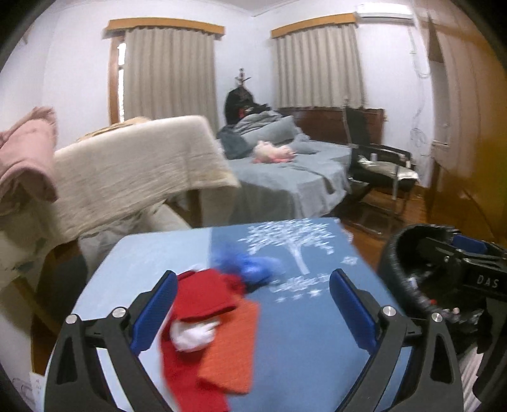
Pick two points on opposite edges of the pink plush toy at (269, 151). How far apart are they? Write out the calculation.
Actual span: about 29.1 cm
Edges: (253, 151), (294, 152)
Span in pixels = sqrt((294 - 253)^2 + (152 - 151)^2) = 41 px
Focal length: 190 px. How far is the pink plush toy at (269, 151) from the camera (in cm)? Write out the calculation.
Distance = focal length * actual span / span in pixels = 190 * 29.1 / 41 = 134.9 cm
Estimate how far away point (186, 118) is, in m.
0.598
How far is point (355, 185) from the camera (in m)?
1.463
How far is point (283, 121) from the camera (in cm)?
161.0
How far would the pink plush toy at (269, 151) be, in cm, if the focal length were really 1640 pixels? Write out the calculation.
Distance = focal length * actual span / span in pixels = 1640 * 29.1 / 41 = 1164.0 cm
